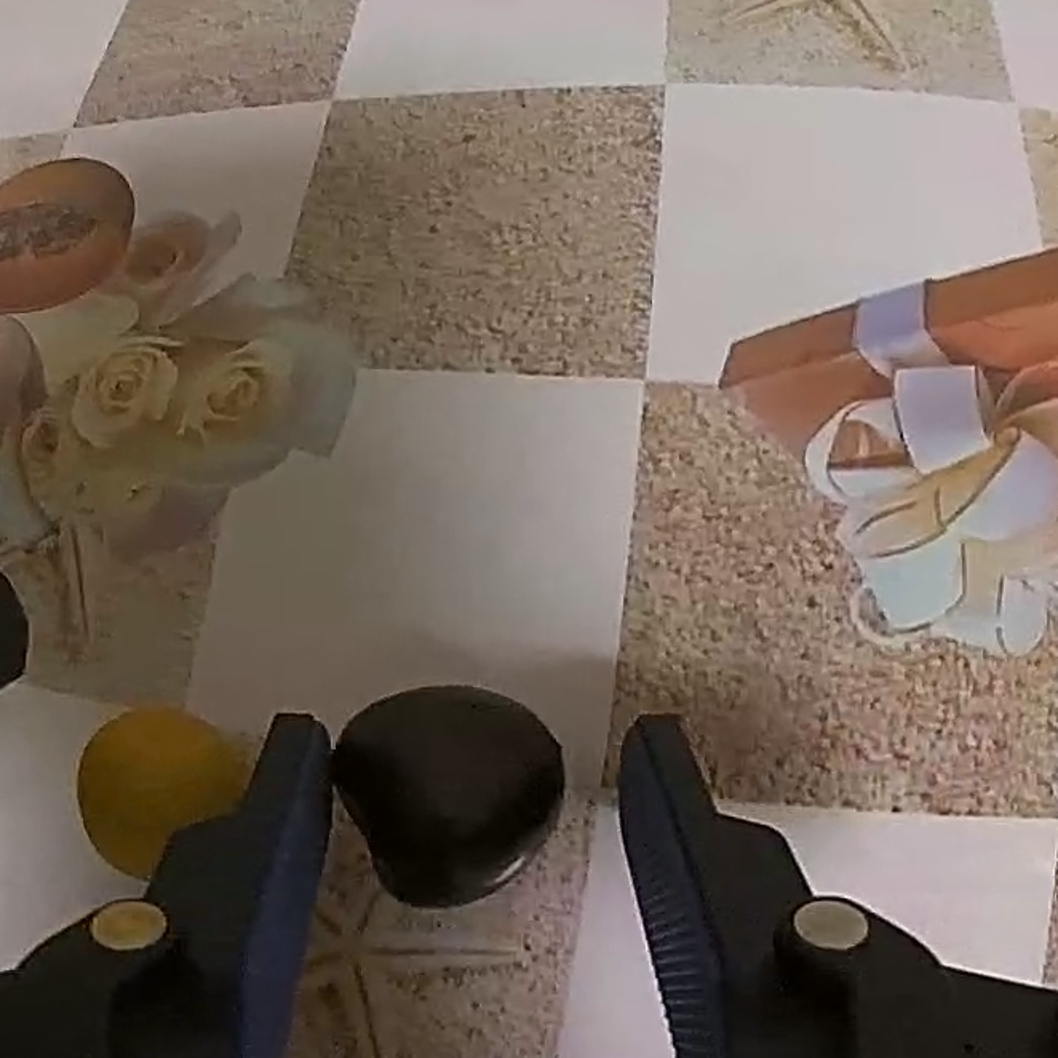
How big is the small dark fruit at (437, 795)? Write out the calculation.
Physical size ≈ 2.7 cm
Edges: (361, 834), (554, 736)
Size in pixels = sqrt((554 - 361)^2 + (834 - 736)^2) = 216 px
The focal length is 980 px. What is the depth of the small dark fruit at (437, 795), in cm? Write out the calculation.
Depth = focal length * physical size / size in pixels = 980 * 2.7 / 216 = 12.2 cm
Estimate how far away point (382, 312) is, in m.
0.17
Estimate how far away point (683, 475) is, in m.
0.14
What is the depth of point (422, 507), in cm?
15.1
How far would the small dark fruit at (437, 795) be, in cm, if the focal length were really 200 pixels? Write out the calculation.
Depth = focal length * physical size / size in pixels = 200 * 2.7 / 216 = 2.5 cm
